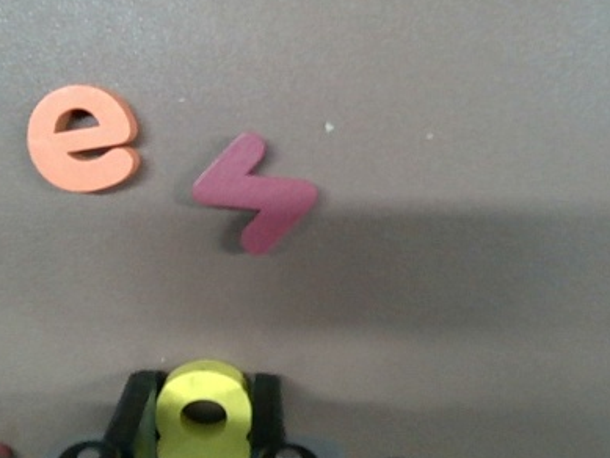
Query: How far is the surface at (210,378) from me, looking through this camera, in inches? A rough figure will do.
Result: 6
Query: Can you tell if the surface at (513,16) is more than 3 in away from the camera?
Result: yes
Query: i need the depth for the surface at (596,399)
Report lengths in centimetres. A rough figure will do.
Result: 17
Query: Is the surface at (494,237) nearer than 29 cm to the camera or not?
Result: yes
